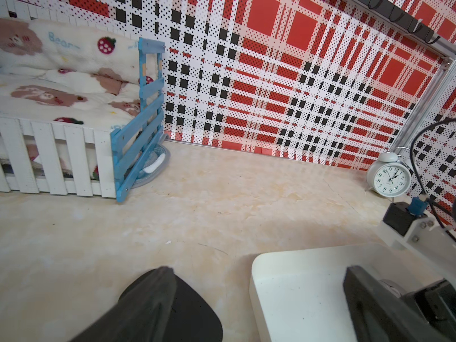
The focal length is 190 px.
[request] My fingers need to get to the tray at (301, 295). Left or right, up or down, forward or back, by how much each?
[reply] right by 6.2cm, then down by 17.7cm, then forward by 9.9cm
